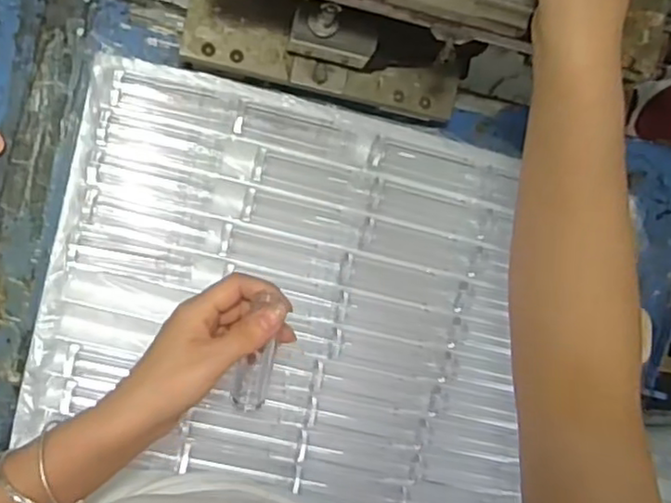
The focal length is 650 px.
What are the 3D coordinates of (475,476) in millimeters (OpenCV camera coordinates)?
(107, 176, 515)

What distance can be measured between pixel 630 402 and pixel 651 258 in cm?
28.3

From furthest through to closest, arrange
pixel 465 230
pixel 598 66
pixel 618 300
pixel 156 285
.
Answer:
1. pixel 465 230
2. pixel 156 285
3. pixel 618 300
4. pixel 598 66

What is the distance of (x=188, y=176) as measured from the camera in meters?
0.465

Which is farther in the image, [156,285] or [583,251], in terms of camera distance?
[156,285]

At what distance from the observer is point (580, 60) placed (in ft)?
1.068

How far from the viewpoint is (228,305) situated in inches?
15.46

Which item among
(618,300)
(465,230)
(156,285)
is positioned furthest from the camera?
(465,230)

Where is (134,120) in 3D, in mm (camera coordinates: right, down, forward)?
(-143, -93, 448)

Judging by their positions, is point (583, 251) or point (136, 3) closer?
point (583, 251)

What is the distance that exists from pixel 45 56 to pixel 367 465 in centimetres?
40.5

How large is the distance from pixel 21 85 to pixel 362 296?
30.5cm

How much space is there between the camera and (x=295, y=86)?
18.36 inches

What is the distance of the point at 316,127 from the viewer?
1.593 ft

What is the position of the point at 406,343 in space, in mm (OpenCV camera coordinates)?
(54, 72, 511)

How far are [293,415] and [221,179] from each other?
0.189 meters

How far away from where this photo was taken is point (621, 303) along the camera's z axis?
1.176 ft

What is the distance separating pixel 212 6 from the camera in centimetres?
45.0

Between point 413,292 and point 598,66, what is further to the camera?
point 413,292

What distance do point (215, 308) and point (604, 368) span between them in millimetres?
214

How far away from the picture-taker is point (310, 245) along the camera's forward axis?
1.600 feet

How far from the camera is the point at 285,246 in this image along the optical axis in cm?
48.5

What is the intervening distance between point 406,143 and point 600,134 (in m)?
0.184
